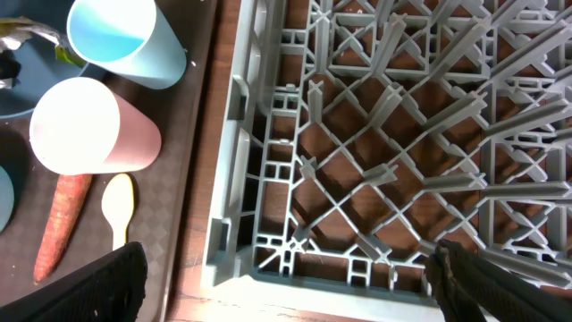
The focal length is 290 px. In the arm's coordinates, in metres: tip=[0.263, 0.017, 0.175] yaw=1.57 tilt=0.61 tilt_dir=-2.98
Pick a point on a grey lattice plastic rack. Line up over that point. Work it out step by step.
Grey lattice plastic rack: at (534, 22)
Where the gripper would land: (304, 229)
Offset right in the picture ≈ 0.213 m
Offset up in the picture ≈ 0.190 m
Picture right, in the arm's axes = (cos(yaw), sin(yaw)) = (cos(1.57), sin(1.57)) = (0.001, 1.000)
Picture up, in the arm's axes = (-sin(yaw), cos(yaw)) = (-1.000, 0.001)
Move = offset right × picture right + offset up × picture up = 0.213 × (0.001, 1.000) + 0.190 × (-1.000, 0.001) = (-0.190, 0.213) m
New position = tip + move = (0.263, 0.017) + (-0.190, 0.213) = (0.073, 0.230) m
Length of the move = √((-0.190)² + 0.213²) = 0.285 m
Lined up before moving (within 0.02 m)? 0.285 ≥ 0.02, so no
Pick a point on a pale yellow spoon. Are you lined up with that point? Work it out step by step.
Pale yellow spoon: at (118, 204)
Where the gripper would land: (304, 229)
Offset right in the picture ≈ -0.187 m
Offset up in the picture ≈ 0.021 m
Picture right, in the arm's axes = (cos(yaw), sin(yaw)) = (cos(1.57), sin(1.57)) = (0.001, 1.000)
Picture up, in the arm's axes = (-sin(yaw), cos(yaw)) = (-1.000, 0.001)
Move = offset right × picture right + offset up × picture up = -0.187 × (0.001, 1.000) + 0.021 × (-1.000, 0.001) = (-0.021, -0.187) m
New position = tip + move = (0.263, 0.017) + (-0.021, -0.187) = (0.242, -0.170) m
Length of the move = √((-0.021)² + (-0.187)²) = 0.188 m
Lined up (within 0.02 m)? 0.188 ≥ 0.02, so no
